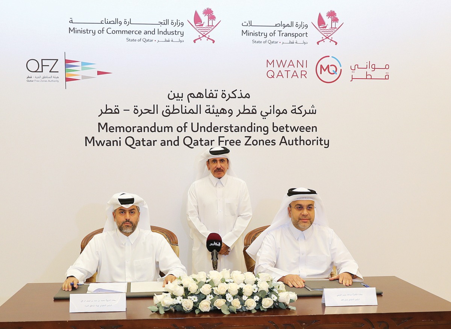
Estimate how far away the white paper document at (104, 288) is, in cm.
275.0
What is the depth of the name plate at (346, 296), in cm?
255.7
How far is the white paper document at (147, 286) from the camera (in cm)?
290.2
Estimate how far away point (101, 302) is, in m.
2.46
